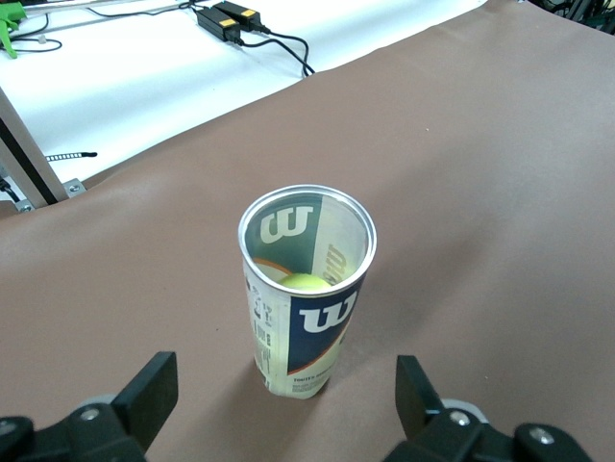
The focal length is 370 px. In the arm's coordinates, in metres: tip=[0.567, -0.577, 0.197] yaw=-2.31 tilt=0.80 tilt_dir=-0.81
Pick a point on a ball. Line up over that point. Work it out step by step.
Ball: pixel (305, 282)
Spot straight below the gripper: (284, 459)
Error right in the image ≈ 0.011 m
Error up in the image ≈ 0.086 m
Image right, in the arm's axes = (cos(yaw), sin(yaw)) = (cos(-2.31), sin(-2.31)) = (-0.674, -0.739)
Image up, in the arm's axes = (-sin(yaw), cos(yaw)) = (0.739, -0.674)
Move = error right × image right + error up × image up = 0.011 × (-0.674, -0.739) + 0.086 × (0.739, -0.674) = (0.056, -0.066) m
Target = tip + move = (0.567, -0.577) + (0.056, -0.066) = (0.623, -0.643) m
Length of the move = √(0.056² + (-0.066)²) = 0.087 m
Lined up before the move (within 0.02 m)? 0.087 ≥ 0.02, so no
